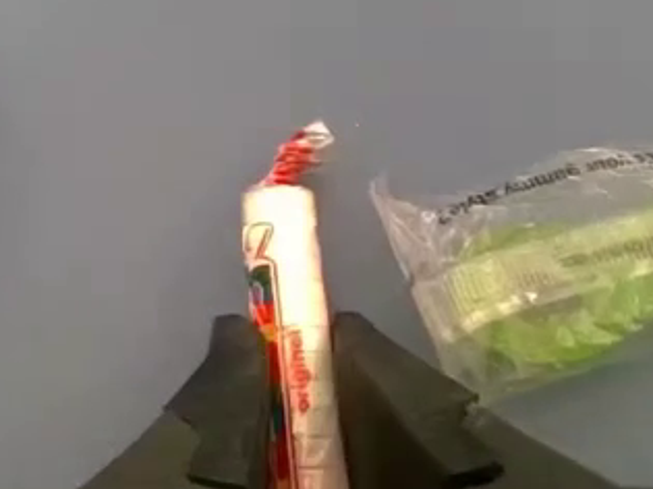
Could you estimate how far point [295, 15] is from the camera, in millimeters? Reply in plain English.
Answer: 116mm, roughly.
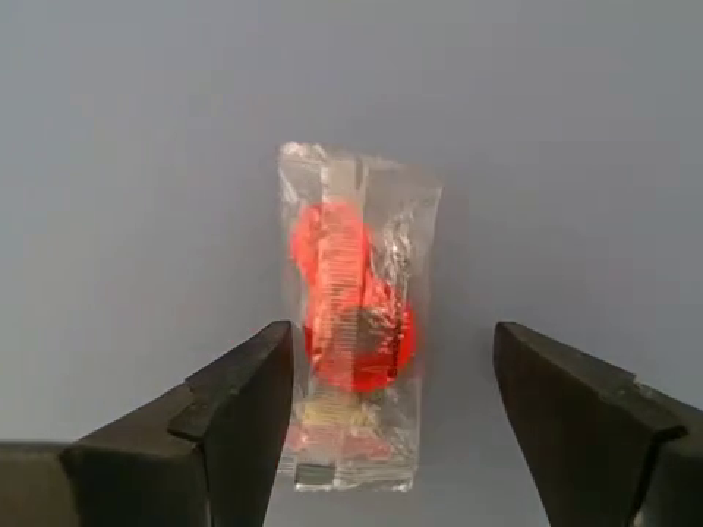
Could you estimate how far point [292, 264] is from the camera, in millimeters? Reply in plain English.
Answer: 111mm, roughly.
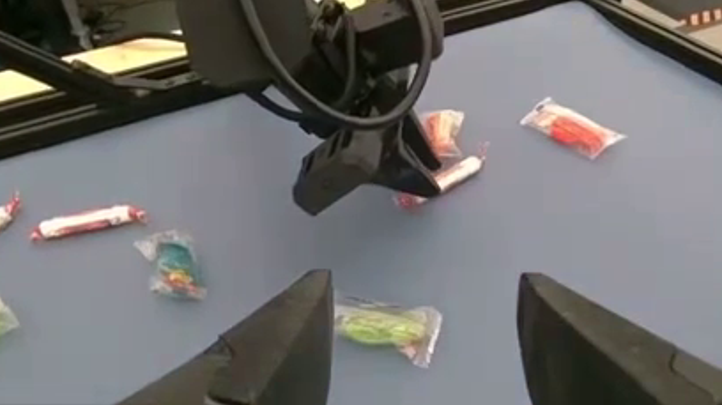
Could you estimate how far point [666, 186] is from the camera, in millimeters? Reply in plain English.
Answer: 406mm, roughly.
